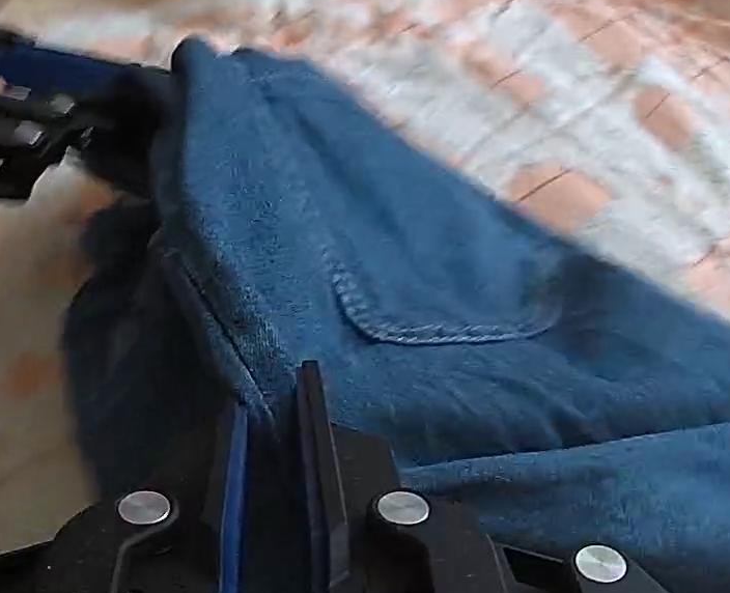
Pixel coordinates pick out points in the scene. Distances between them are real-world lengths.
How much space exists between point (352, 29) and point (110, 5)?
0.569ft

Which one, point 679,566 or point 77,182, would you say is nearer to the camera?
point 679,566

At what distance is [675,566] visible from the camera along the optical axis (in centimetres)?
12.6

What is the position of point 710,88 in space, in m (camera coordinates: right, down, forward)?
(0.239, -0.131, 0.371)

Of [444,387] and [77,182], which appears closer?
[444,387]

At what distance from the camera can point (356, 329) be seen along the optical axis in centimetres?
15.3

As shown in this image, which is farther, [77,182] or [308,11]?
[308,11]

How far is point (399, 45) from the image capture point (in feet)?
1.22

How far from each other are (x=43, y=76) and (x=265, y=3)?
231 mm

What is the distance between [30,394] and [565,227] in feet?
0.74

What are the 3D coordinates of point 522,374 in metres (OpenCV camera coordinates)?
(0.040, 0.020, 0.159)

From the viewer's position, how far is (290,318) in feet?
0.46

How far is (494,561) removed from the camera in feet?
0.23

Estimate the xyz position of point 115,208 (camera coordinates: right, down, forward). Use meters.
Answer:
(-0.098, -0.034, 0.236)

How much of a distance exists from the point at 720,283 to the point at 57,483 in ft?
0.90

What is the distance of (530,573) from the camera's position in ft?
0.25

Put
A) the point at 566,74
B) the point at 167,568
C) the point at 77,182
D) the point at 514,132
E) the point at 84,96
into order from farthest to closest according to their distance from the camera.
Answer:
1. the point at 566,74
2. the point at 514,132
3. the point at 77,182
4. the point at 84,96
5. the point at 167,568

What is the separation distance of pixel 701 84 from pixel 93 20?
0.41 m

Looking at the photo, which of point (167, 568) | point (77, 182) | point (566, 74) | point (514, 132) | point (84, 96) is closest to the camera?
point (167, 568)

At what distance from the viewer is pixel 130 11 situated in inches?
15.16

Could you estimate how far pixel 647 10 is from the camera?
0.44 metres

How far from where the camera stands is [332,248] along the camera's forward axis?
163mm

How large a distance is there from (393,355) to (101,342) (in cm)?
9.2
